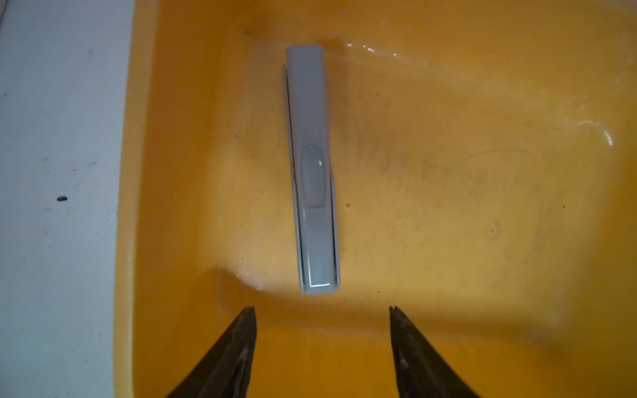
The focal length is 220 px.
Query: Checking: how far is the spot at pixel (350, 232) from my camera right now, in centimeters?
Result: About 17.6 centimeters from the camera.
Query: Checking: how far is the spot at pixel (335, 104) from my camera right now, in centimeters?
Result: About 15.9 centimeters from the camera.
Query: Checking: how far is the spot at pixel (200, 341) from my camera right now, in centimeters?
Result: About 14.5 centimeters from the camera.
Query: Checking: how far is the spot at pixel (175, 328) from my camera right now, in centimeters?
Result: About 12.7 centimeters from the camera.
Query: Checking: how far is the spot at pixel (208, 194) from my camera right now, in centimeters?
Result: About 15.4 centimeters from the camera.
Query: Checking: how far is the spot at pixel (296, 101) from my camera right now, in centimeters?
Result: About 12.6 centimeters from the camera.
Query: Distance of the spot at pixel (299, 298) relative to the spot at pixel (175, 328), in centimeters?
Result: It comes to 8.5 centimeters.
